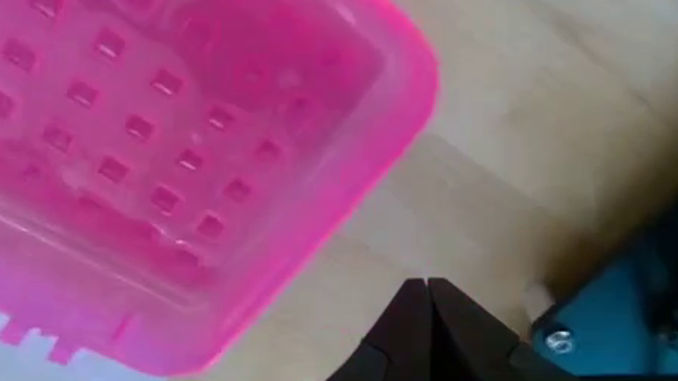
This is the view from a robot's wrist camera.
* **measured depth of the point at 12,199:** 16.3 cm
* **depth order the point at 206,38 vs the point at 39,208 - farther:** the point at 39,208
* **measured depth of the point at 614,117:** 14.6 cm
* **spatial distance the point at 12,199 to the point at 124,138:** 4.5 cm
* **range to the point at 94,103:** 14.8 cm
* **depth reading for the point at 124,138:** 15.2 cm
